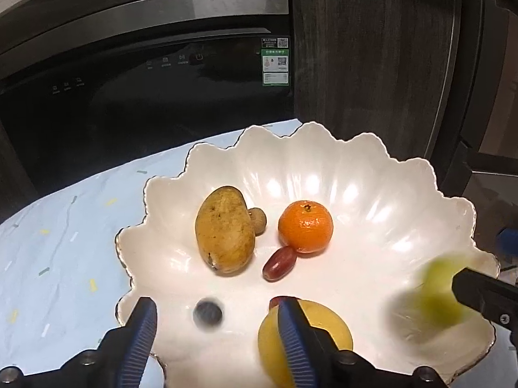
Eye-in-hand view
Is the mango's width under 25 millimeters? No
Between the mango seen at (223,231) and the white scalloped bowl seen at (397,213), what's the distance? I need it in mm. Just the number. 169
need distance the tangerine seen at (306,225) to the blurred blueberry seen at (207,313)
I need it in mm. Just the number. 104
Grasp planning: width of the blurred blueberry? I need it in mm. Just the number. 23
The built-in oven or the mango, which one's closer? mango
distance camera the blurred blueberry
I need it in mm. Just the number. 208
